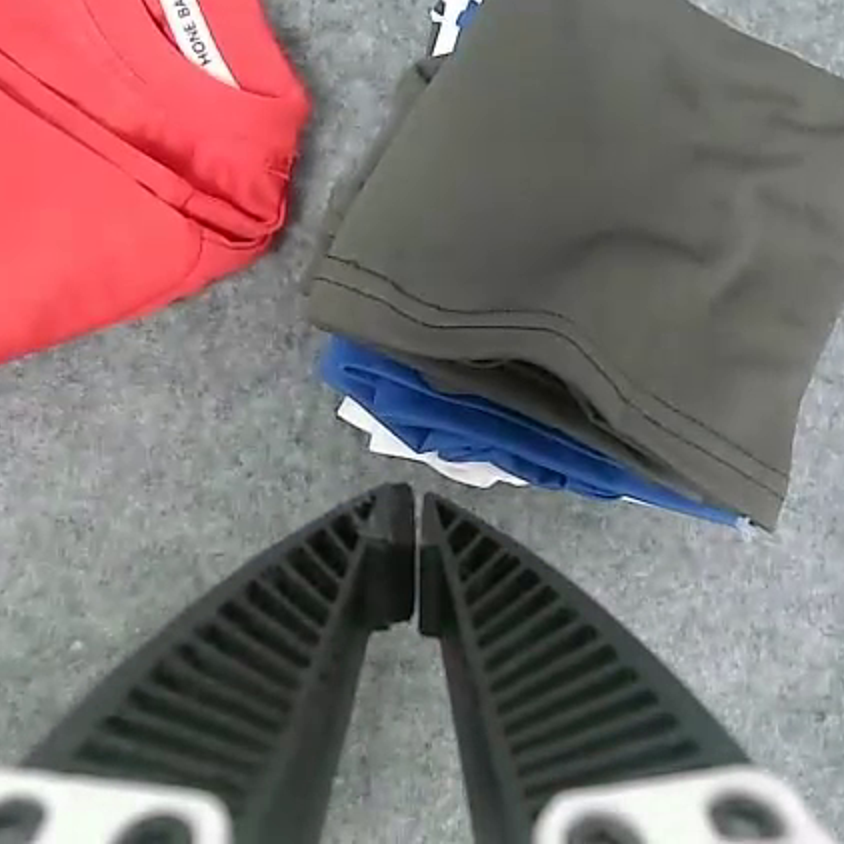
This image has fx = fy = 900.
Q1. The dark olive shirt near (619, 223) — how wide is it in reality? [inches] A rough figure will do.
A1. 6 inches.

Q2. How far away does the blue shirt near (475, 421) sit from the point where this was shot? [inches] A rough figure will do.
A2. 11 inches.

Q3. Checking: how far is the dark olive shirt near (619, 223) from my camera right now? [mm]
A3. 286 millimeters.

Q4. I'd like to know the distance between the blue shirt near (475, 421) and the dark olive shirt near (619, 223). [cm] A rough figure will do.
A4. 8 centimeters.

